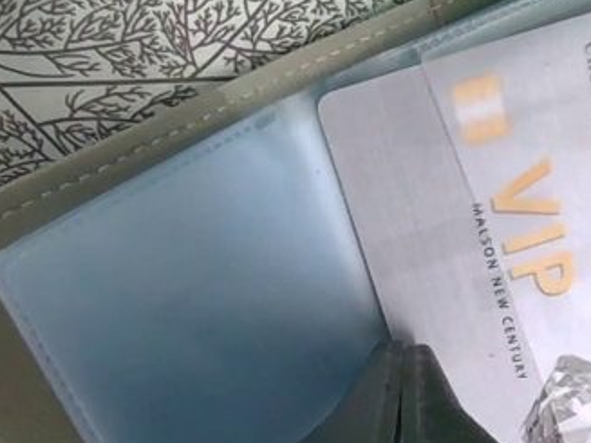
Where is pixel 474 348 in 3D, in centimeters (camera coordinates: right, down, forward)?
(3.6, 2.5, 15.0)

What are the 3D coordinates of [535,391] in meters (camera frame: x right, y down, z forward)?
(0.049, 0.035, 0.153)

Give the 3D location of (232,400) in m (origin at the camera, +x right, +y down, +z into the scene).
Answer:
(-0.011, 0.032, 0.140)

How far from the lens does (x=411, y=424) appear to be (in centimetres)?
9.9

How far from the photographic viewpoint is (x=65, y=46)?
13.1cm

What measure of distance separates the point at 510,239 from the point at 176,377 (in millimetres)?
66

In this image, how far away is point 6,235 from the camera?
0.132 metres

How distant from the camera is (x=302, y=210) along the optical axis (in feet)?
0.463

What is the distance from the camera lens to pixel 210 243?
13.8 cm

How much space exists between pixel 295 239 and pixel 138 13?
4.5 centimetres

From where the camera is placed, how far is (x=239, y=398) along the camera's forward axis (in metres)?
0.140

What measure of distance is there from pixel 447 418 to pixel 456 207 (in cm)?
5.3

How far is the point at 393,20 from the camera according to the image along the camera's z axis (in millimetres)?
143

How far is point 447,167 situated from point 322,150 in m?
0.023

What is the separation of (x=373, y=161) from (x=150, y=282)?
44 mm

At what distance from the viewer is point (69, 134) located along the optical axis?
5.22 inches

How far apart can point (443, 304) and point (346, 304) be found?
0.75 inches

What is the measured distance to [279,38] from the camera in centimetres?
14.0
